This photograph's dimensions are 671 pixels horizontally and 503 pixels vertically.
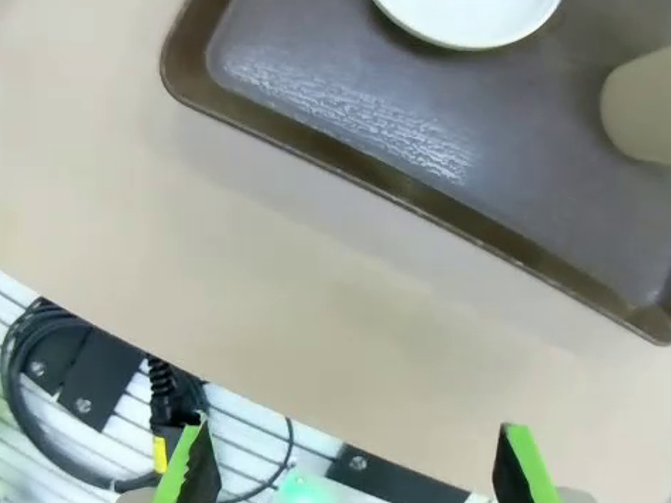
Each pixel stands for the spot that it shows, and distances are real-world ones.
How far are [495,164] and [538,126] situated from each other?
0.128ft

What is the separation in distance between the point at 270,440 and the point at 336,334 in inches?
8.97

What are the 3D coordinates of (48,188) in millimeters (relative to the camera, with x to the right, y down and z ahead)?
(-190, -45, 304)

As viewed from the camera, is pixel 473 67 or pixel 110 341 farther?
pixel 110 341

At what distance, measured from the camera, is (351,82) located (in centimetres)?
29.3

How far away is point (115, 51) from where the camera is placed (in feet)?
0.951

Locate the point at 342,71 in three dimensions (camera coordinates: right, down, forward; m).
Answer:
(0.004, -0.107, 0.292)

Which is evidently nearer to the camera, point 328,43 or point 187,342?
point 328,43

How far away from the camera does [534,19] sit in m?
0.237

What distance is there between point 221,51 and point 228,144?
2.27 inches

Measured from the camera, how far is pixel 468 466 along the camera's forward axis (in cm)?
34.3

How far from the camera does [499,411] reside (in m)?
0.336

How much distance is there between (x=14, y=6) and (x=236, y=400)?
1.315 feet

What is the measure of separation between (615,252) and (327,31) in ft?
0.772

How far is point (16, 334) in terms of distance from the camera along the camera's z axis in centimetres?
45.1

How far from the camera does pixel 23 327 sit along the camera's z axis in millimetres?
448

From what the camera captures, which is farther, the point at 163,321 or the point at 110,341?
the point at 110,341

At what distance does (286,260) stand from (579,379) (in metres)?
0.224

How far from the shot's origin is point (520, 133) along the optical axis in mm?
299

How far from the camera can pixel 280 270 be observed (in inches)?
12.46

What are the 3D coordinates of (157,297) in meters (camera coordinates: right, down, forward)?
(-0.115, 0.028, 0.317)
